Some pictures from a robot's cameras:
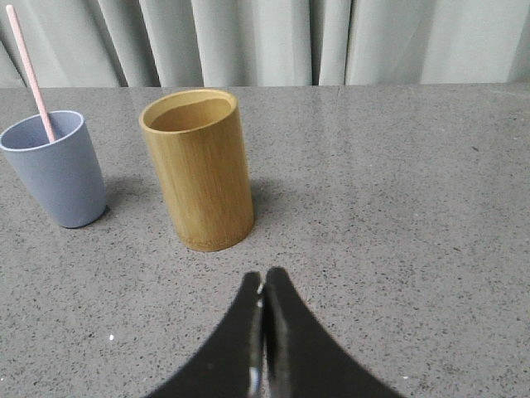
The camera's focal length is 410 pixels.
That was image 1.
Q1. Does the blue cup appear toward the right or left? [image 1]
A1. left

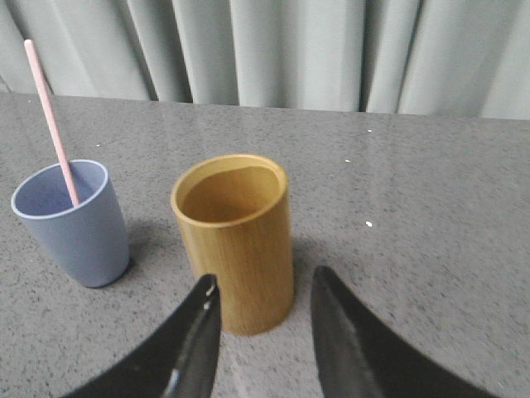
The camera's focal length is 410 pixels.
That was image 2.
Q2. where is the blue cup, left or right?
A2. left

